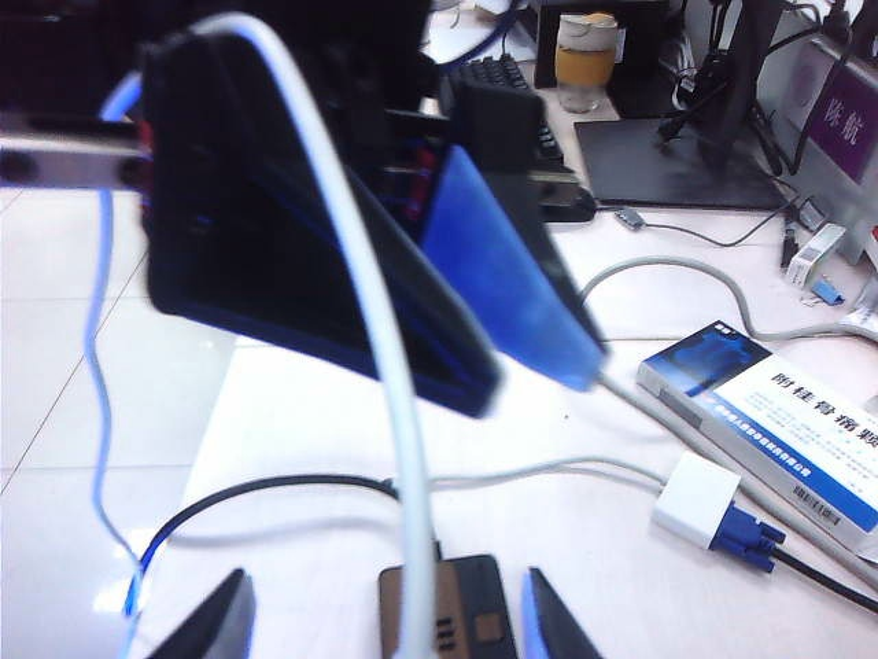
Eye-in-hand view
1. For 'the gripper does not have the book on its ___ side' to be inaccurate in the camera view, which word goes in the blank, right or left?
right
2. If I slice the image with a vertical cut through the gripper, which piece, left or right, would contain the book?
right
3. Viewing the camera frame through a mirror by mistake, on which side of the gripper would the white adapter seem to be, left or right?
left
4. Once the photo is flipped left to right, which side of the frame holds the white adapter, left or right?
left
